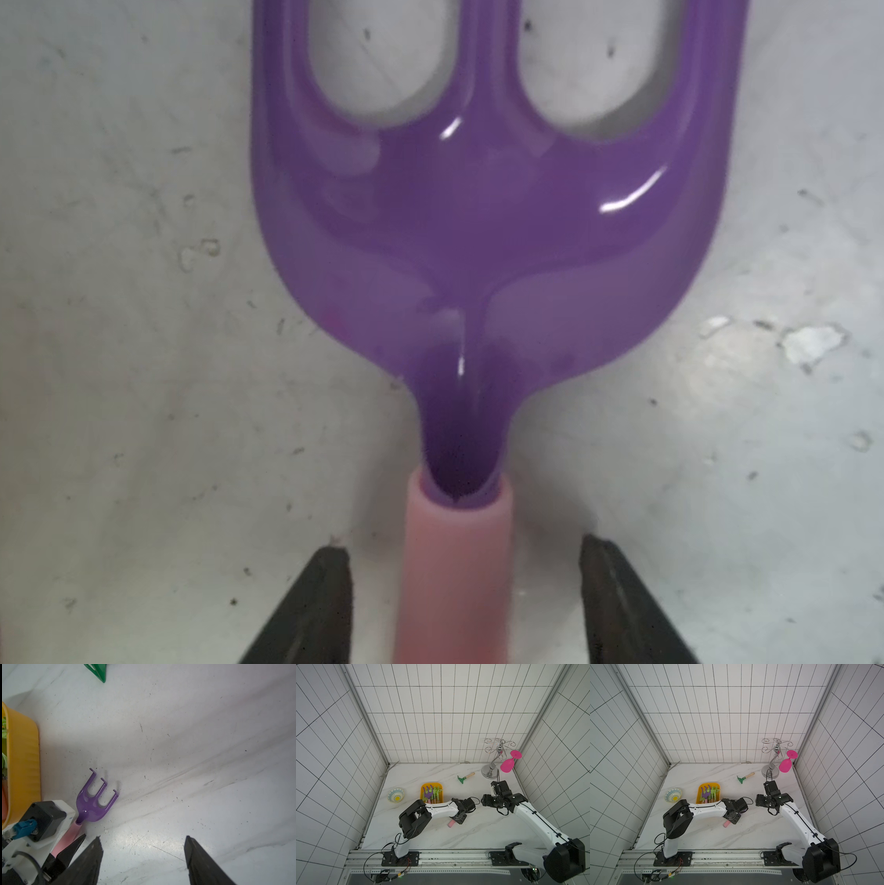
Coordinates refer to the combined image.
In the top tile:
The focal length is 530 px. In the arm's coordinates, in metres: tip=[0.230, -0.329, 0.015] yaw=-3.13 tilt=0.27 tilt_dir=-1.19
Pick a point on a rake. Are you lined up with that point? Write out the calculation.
Rake: pixel (477, 218)
Where the gripper would land: (451, 564)
Gap right in the picture ≈ 0.004 m
Gap up in the picture ≈ 0.060 m
Picture right, in the arm's axes = (cos(yaw), sin(yaw)) = (cos(-3.13), sin(-3.13)) = (-1.000, -0.012)
Picture up, in the arm's axes = (-sin(yaw), cos(yaw)) = (0.012, -1.000)
Move = gap right × picture right + gap up × picture up = 0.004 × (-1.000, -0.012) + 0.060 × (0.012, -1.000) = (-0.003, -0.060) m
Goal = tip + move = (0.230, -0.329) + (-0.003, -0.060) = (0.227, -0.389) m
Length of the move = √((-0.003)² + (-0.060)²) = 0.060 m
Lined up (within 0.02 m)? 0.060 ≥ 0.02, so no
